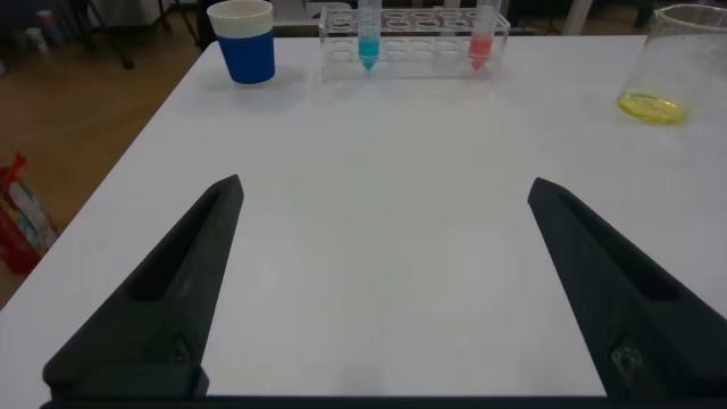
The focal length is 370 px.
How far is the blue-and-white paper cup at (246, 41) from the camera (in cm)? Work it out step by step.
Physical span ≈ 6.5 cm
Opposite edges: (218, 43), (273, 40)
Span in the image = √((273 - 218)² + (43 - 40)²) = 55 px
Distance from the camera = focal length · physical span / span in the image = 370 · 6.5 / 55 = 43.7 cm
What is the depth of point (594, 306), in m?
0.095
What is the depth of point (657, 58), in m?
0.383
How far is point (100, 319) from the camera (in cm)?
7.5
